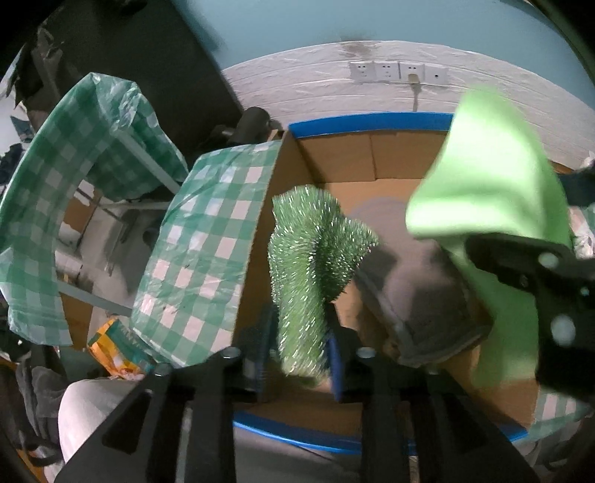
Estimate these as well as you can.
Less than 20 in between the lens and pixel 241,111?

No

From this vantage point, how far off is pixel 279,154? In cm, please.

22.6 cm

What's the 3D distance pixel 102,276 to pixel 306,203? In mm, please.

1617 mm

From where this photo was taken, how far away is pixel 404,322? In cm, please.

16.5 cm

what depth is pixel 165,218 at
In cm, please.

39.3 cm

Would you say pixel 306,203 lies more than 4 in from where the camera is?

Yes

